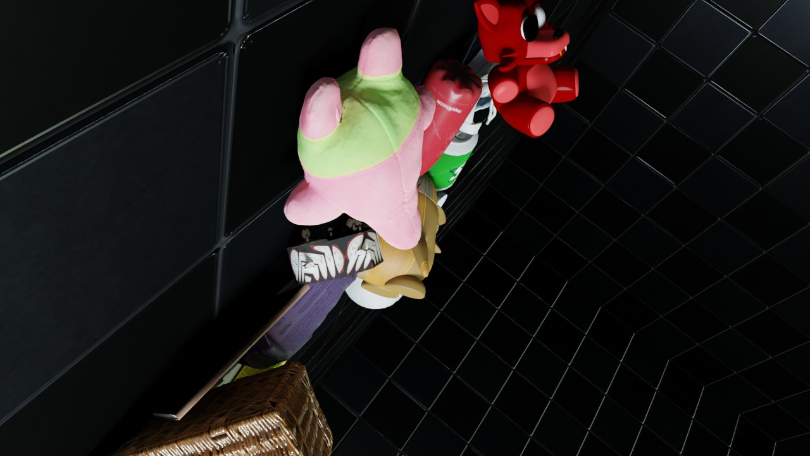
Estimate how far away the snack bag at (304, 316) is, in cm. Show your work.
Opposite edges: (345, 276), (258, 368)
Physical size ≈ 17.7 cm
Size in the image = sqrt((345 - 258)^2 + (368 - 276)^2) = 127 px
Focal length ≈ 580 px
Depth = focal length * physical size / size in the image = 580 * 17.7 / 127 = 80.8 cm
